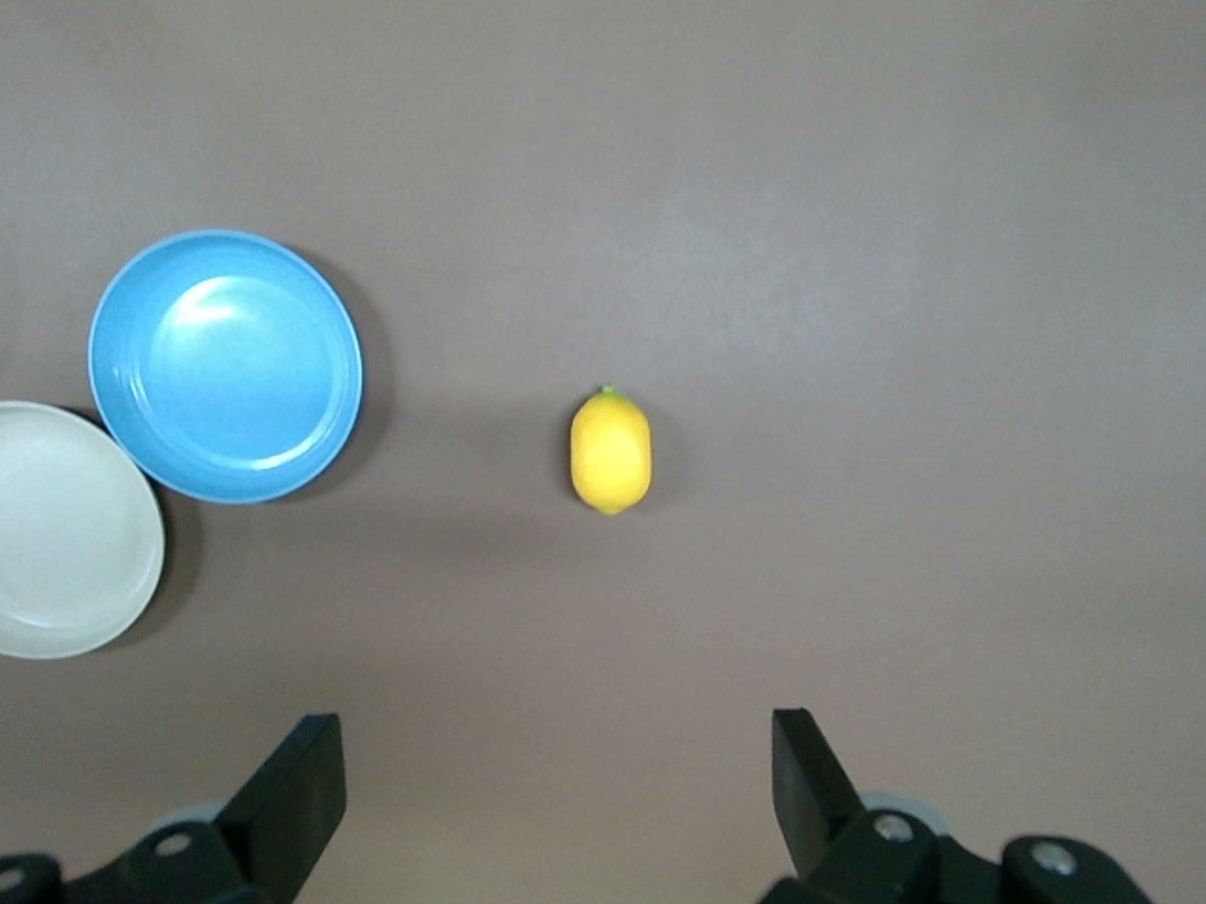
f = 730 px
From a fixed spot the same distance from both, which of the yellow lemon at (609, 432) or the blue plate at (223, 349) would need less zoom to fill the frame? the blue plate
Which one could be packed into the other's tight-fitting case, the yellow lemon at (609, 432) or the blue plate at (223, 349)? the yellow lemon
